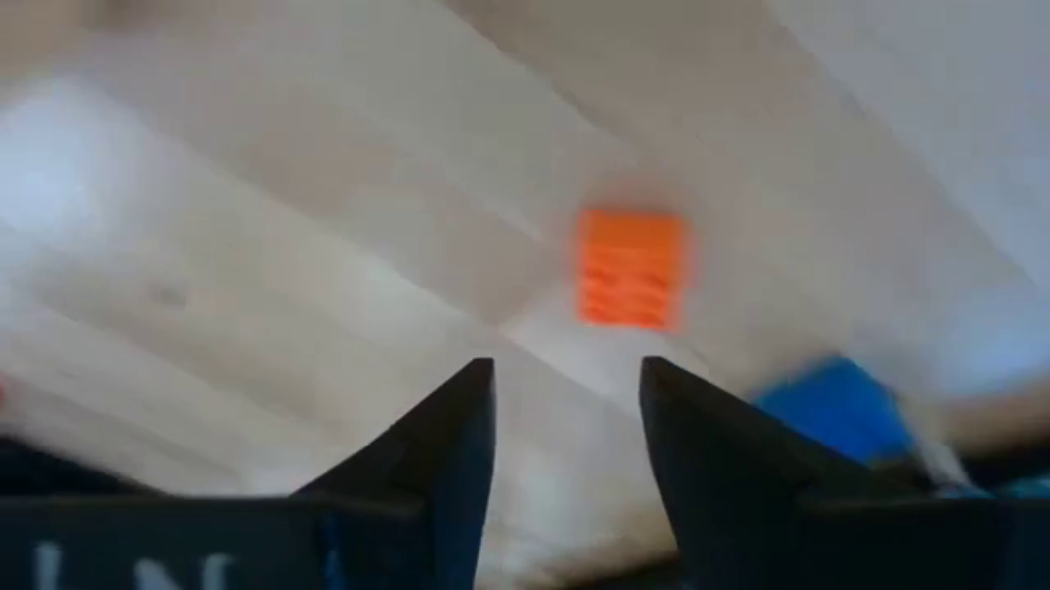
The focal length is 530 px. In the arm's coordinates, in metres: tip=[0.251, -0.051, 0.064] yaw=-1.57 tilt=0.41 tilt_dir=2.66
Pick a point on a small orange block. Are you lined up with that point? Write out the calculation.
Small orange block: pixel (632, 243)
Going straight down, the gripper lands at: (611, 189)
Error right in the image: about 0.008 m
Error up in the image: about -0.008 m
Image right, in the arm's axes = (cos(yaw), sin(yaw)) = (cos(-1.57), sin(-1.57)) = (0.001, -1.000)
Image up, in the arm's axes = (-sin(yaw), cos(yaw)) = (1.000, 0.001)
Move = error right * image right + error up * image up = 0.008 * (0.001, -1.000) + (-0.008) * (1.000, 0.001) = (-0.008, -0.008) m
New position = tip + move = (0.251, -0.051) + (-0.008, -0.008) = (0.243, -0.059) m
Length of the move = sqrt((-0.008)^2 + (-0.008)^2) = 0.011 m
Lined up (within 0.02 m)? 0.011 < 0.02, so yes
